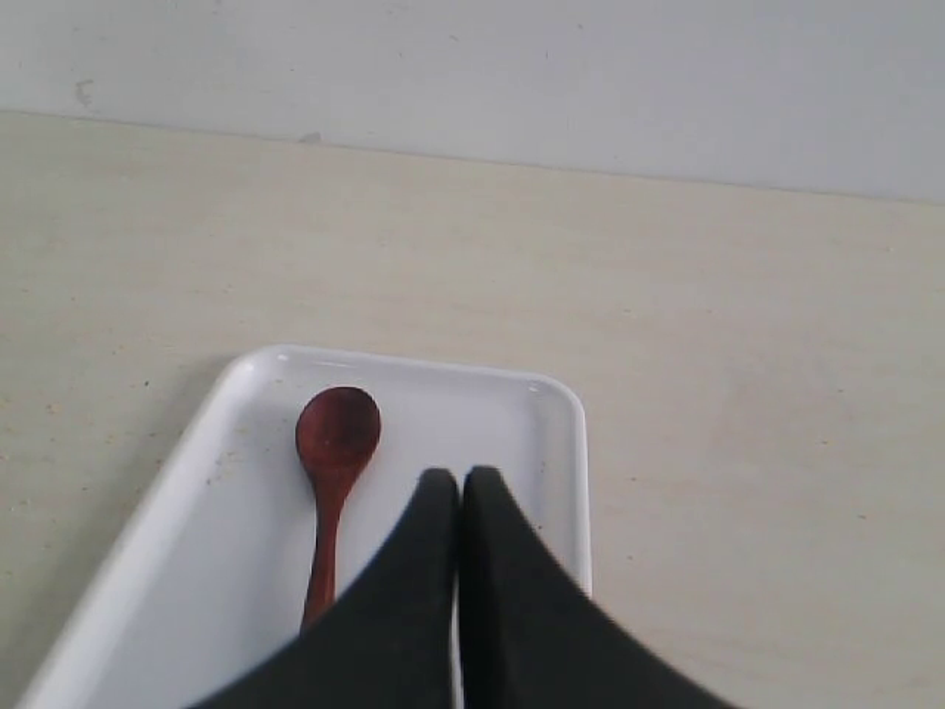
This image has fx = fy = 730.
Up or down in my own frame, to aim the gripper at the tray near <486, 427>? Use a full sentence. In the gripper's own frame, the vertical direction toward the tray near <486, 427> is down.
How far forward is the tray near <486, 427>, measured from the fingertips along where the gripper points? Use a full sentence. Measured along the approach axis, the fingertips are short of the tray near <486, 427> by 24.0 cm.
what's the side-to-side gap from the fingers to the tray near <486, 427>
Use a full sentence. The TCP must translate sideways to align with the tray near <486, 427>, by 1.2 cm to the right.
